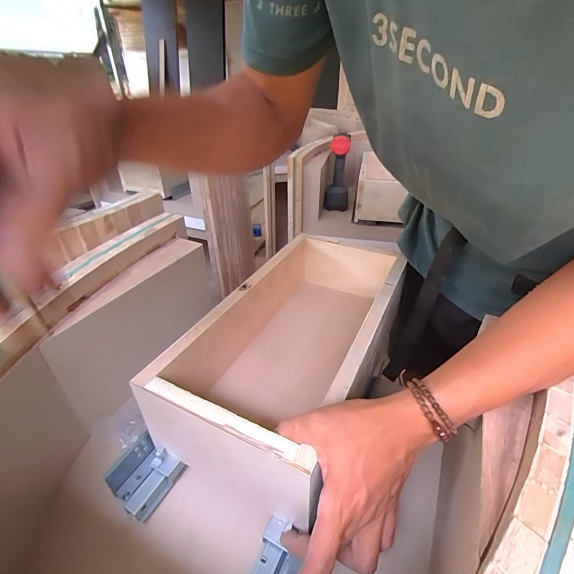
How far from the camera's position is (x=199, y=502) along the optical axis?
0.366m

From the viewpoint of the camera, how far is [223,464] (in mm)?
324

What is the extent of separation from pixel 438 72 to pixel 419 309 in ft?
1.142

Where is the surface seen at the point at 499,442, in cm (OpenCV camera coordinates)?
(16.1, 11.8, 25.0)

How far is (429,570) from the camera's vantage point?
313mm

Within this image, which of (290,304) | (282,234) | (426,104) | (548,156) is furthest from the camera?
(282,234)

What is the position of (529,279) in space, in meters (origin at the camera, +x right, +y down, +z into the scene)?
(0.256, -0.008, 0.349)

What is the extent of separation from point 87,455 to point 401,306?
0.500 m

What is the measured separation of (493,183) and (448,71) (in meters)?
0.075

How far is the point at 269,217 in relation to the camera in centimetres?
214.4

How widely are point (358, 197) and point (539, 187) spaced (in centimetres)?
82.1

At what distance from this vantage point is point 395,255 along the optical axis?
0.543m

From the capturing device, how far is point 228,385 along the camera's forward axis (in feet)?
1.478

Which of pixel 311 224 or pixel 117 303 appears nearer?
pixel 117 303

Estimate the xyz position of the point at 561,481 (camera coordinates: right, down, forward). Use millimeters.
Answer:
(164, 116, 197)

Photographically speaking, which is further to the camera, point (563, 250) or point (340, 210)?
point (340, 210)

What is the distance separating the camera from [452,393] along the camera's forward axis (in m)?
0.246

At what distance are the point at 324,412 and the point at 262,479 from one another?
0.318 feet

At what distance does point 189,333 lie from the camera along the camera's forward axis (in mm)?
390

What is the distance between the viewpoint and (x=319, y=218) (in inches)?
43.19

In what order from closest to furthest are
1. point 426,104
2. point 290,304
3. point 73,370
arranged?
point 426,104 → point 73,370 → point 290,304

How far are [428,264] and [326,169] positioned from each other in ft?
2.467

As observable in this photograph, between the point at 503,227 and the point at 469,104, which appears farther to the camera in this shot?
the point at 503,227
